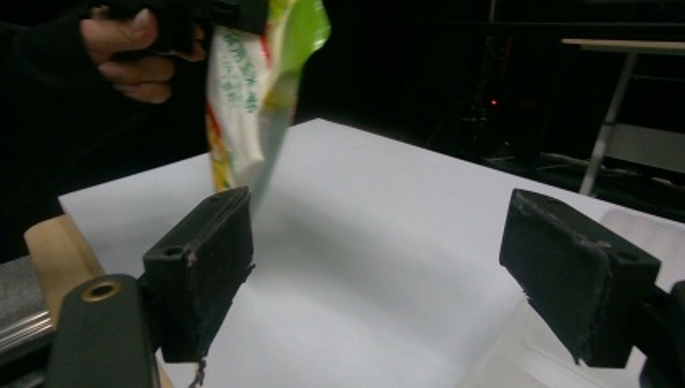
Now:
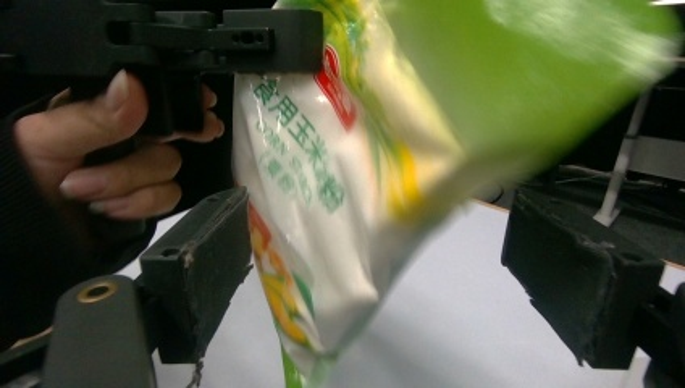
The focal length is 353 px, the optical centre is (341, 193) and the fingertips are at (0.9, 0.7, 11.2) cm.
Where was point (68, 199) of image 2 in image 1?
[102, 76]
